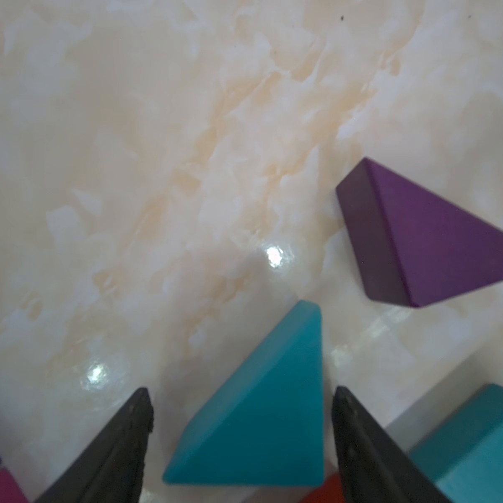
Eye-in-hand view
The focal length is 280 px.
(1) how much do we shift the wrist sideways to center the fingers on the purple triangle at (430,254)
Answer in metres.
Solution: Taken left-right from the claw, the purple triangle at (430,254) is located 0.050 metres right.
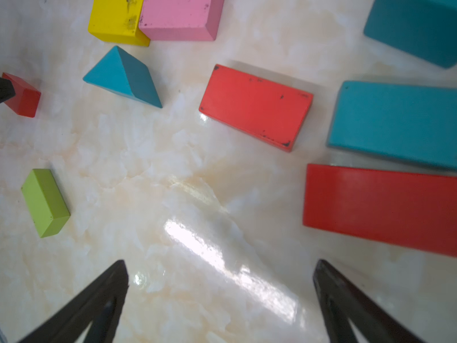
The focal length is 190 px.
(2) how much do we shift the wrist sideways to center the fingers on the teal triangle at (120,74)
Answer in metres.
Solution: Taken left-right from the claw, the teal triangle at (120,74) is located 0.068 metres left.
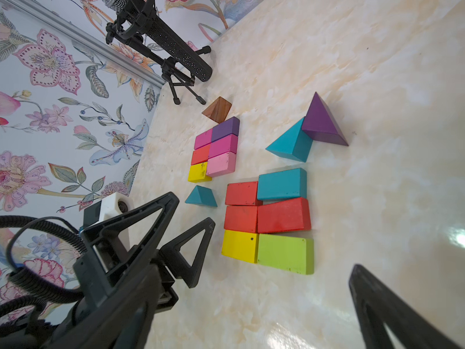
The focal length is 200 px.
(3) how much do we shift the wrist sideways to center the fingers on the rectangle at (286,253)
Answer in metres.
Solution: Taken left-right from the claw, the rectangle at (286,253) is located 0.031 metres right.
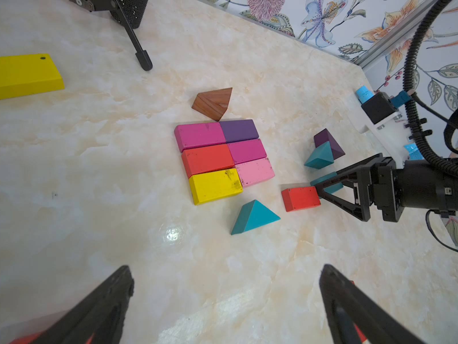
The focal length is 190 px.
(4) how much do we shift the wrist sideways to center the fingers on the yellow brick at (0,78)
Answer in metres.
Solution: Taken left-right from the claw, the yellow brick at (0,78) is located 0.195 metres left.
